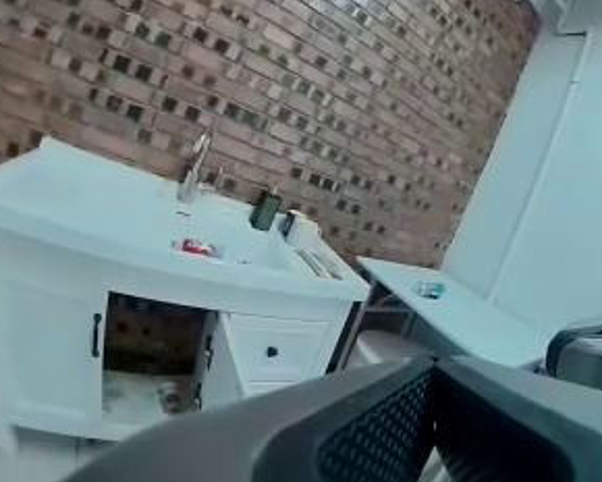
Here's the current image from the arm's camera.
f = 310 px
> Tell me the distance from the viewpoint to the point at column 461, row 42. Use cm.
122.5 cm
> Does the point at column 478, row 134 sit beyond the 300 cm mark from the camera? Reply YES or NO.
NO
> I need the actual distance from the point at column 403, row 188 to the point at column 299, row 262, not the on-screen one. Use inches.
28.8 in
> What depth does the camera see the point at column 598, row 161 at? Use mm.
952 mm
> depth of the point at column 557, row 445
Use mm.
42 mm
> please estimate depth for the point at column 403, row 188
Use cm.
145.2 cm
